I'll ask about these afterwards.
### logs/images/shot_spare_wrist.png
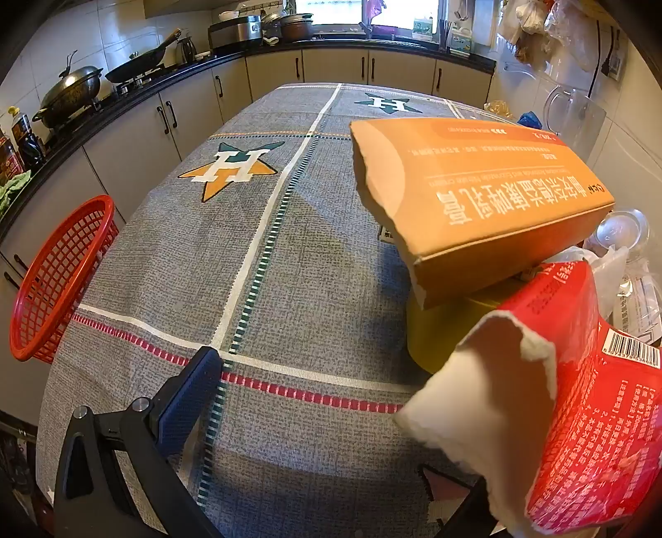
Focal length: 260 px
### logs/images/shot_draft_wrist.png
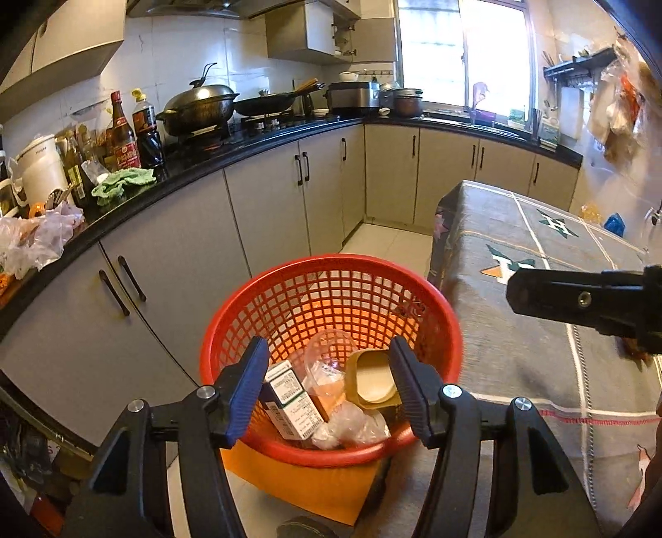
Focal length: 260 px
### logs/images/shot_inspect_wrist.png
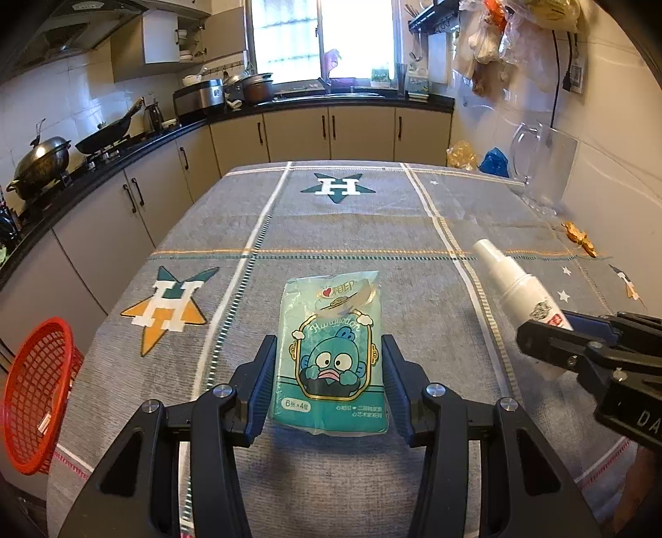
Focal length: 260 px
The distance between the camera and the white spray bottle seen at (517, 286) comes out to 11.4 cm.
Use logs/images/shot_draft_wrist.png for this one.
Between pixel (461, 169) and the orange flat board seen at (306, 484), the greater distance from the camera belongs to pixel (461, 169).
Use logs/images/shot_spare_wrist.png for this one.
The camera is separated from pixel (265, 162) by 20.9 cm.
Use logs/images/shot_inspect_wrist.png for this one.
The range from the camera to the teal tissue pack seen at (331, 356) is 10.6 cm.
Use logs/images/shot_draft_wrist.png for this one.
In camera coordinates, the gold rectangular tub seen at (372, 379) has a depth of 26.0 cm.
